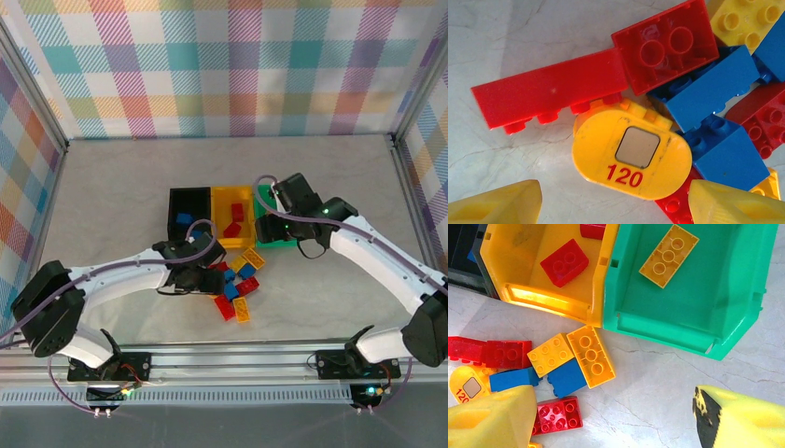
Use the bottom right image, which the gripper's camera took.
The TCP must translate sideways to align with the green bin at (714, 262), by 11.4 centimeters right.
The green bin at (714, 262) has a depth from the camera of 24.6 centimeters.
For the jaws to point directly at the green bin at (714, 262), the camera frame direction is up.
